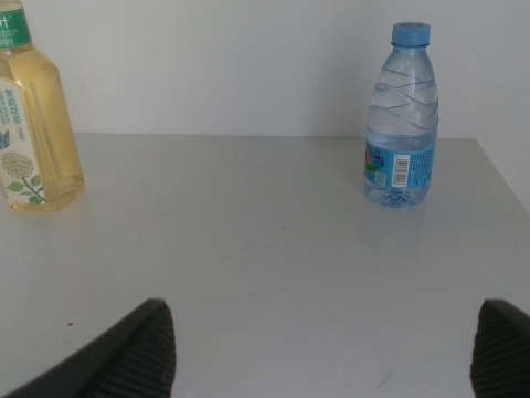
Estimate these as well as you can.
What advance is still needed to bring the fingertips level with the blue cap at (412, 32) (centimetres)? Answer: 33.8 centimetres
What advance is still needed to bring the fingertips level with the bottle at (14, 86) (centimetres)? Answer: 31.7 centimetres
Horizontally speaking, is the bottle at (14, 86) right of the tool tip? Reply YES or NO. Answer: NO
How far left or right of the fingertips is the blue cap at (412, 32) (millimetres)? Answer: 85 millimetres right
